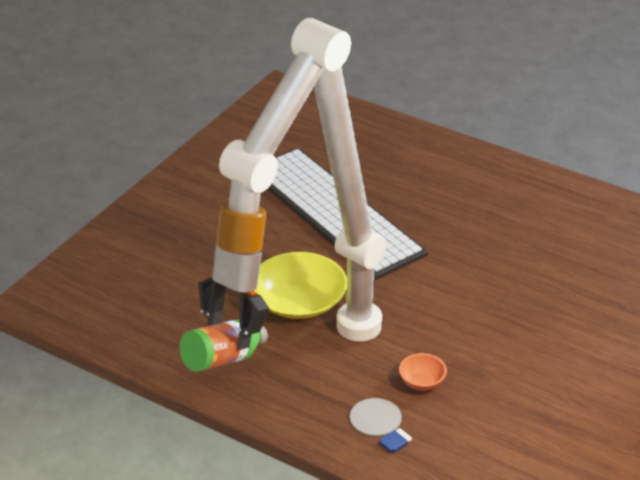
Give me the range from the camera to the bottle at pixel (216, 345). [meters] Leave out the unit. 2.45
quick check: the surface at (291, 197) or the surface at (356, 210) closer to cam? surface at (356, 210)
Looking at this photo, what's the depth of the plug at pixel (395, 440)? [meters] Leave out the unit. 2.60
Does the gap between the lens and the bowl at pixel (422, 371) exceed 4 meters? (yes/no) No.
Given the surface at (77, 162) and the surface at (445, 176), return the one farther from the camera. surface at (77, 162)
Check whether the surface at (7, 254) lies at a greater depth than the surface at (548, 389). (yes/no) Yes.
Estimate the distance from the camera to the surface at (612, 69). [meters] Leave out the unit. 5.01
